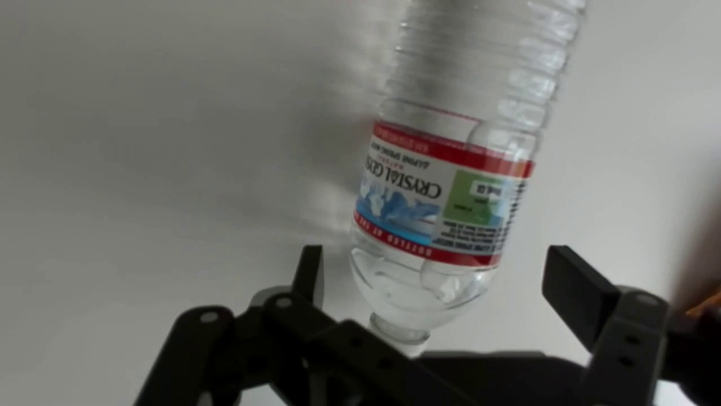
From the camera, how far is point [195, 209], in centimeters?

Approx. 18.1cm.

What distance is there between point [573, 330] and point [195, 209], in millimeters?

Approx. 156mm.

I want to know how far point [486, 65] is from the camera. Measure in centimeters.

Approx. 13.5cm.

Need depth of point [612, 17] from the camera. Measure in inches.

Approx. 8.0in.

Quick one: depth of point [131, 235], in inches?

Approx. 7.0in.

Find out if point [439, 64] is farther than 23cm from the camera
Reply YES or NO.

NO.

